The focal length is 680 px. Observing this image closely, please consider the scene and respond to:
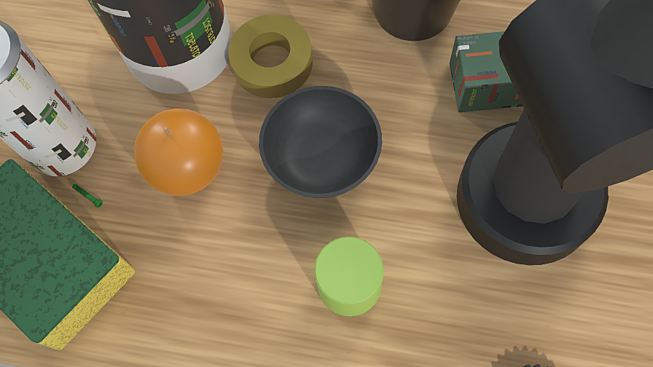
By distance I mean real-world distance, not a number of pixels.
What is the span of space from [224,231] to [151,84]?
133mm

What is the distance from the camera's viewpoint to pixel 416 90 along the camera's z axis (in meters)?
0.525

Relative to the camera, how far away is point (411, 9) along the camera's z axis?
490 mm

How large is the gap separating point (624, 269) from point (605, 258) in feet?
0.047

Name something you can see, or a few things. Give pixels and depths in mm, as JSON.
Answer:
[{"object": "cylinder", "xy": [349, 275], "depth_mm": 430}, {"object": "sponge", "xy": [50, 262], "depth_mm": 445}, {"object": "bolt", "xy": [87, 196], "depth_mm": 499}]

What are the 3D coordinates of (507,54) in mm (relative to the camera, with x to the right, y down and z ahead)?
(91, -65, 342)

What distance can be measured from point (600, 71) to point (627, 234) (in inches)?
8.49

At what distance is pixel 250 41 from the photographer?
526mm

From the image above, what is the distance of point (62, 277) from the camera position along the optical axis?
0.440 m

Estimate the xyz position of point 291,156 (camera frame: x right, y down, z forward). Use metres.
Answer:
(-0.026, -0.020, 0.505)

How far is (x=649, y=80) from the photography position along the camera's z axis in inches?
11.41

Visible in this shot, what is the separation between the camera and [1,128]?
43.1 cm

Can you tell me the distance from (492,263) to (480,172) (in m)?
0.065

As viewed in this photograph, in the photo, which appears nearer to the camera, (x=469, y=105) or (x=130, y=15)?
(x=130, y=15)

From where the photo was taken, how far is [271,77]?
0.513 m

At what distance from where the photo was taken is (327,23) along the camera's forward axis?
55.1 centimetres

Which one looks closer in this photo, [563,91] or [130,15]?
[563,91]
